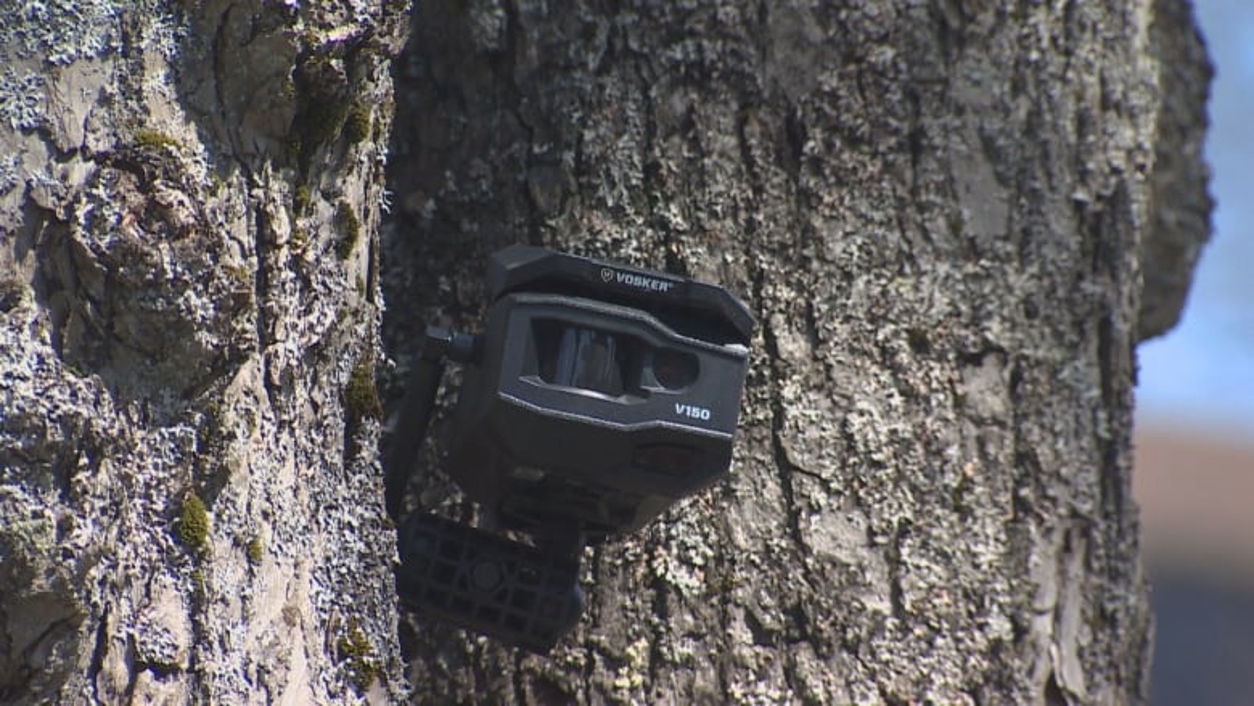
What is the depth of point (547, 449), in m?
6.016
